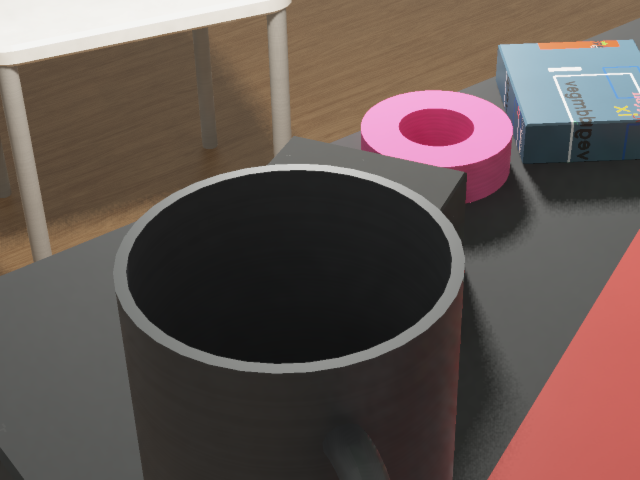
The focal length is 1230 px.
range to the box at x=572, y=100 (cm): 53.6
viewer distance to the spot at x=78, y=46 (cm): 161.8
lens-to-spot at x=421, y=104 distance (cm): 53.8
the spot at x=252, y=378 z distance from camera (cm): 25.7
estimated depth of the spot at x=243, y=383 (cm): 25.9
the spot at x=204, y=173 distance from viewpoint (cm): 218.6
